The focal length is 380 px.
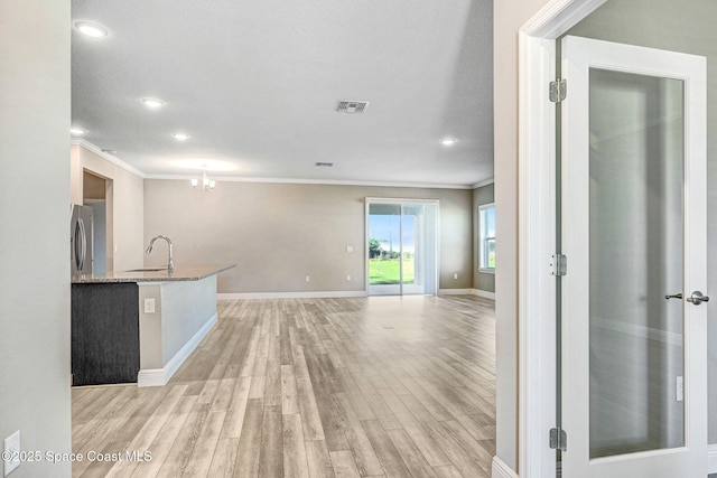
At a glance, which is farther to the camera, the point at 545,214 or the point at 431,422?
the point at 431,422

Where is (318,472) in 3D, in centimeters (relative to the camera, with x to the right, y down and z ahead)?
(-20, 117, 189)

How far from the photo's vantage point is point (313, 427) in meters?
2.38

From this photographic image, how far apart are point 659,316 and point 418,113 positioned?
3.21m

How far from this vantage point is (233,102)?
3961 millimetres

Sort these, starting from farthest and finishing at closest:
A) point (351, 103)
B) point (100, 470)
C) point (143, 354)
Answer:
point (351, 103) → point (143, 354) → point (100, 470)

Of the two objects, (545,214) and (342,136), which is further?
(342,136)

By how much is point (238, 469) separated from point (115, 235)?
238 inches

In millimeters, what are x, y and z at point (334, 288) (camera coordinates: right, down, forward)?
(-552, 1130, 8688)

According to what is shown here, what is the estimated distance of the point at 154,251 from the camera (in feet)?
26.6

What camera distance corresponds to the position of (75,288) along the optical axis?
10.2 feet

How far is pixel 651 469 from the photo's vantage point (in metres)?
1.71

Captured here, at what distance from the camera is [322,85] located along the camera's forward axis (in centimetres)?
356

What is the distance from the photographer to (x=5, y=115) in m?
1.24

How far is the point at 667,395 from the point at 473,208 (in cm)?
783

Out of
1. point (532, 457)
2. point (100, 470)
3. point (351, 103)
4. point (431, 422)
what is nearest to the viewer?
point (532, 457)

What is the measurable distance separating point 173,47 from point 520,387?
3.20 m

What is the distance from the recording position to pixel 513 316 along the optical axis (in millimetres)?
1699

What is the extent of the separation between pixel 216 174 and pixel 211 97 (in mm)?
4287

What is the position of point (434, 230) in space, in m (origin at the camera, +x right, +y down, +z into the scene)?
(1.84, -0.22, 9.21)

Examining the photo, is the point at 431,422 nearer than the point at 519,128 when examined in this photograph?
No

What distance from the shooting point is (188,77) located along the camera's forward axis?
11.1 feet

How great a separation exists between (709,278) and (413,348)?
2.80 metres
